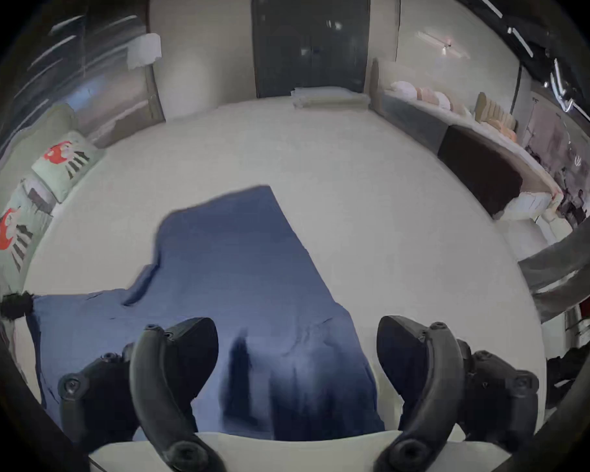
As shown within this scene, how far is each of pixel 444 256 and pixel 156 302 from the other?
345mm

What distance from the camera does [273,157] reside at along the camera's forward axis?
11.60 inches

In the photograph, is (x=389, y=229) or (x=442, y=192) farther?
(x=442, y=192)

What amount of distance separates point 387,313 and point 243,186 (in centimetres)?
22.9

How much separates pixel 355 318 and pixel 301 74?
2.21 metres

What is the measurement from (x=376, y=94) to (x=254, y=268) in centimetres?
282.9

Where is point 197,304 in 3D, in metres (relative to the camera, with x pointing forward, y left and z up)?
(0.172, 0.105, -0.074)

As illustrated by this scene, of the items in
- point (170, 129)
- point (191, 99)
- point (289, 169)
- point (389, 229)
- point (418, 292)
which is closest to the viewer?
point (418, 292)

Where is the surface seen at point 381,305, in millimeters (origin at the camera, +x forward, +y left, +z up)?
(142, -75, -61)

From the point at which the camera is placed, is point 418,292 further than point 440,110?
No

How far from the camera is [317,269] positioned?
0.18m

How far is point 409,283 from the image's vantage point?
152mm

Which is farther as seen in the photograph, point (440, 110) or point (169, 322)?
point (440, 110)

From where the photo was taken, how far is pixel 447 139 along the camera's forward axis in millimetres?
947

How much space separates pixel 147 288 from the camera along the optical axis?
0.593ft

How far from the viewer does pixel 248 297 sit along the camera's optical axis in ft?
0.58

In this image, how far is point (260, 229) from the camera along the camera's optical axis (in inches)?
9.13

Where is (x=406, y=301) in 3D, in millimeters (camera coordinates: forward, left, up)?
(142, -101, -60)

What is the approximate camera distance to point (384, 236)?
0.19m

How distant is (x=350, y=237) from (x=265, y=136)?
30.2 centimetres

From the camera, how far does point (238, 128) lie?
405 mm

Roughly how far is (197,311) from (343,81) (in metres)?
2.42

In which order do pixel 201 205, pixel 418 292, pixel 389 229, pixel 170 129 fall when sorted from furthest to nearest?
pixel 170 129 → pixel 201 205 → pixel 389 229 → pixel 418 292
